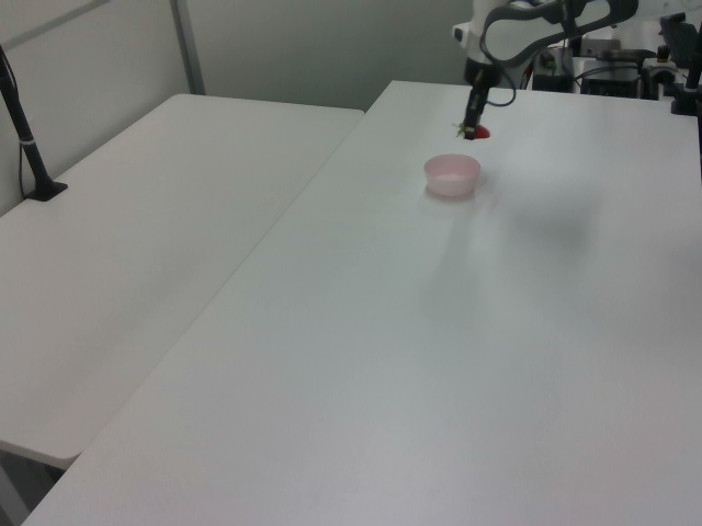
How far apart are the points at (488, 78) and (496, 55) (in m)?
0.159
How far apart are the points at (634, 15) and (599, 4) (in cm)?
5.3
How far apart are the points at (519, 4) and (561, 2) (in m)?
0.090
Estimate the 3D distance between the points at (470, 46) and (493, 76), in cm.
7.2
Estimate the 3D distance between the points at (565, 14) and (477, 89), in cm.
28.8
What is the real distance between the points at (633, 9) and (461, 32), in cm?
37.4
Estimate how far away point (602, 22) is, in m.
1.004
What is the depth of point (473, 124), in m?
1.339
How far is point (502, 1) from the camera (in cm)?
116.5
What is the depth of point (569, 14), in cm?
102.2
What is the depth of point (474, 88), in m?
1.300
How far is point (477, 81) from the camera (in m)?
1.288
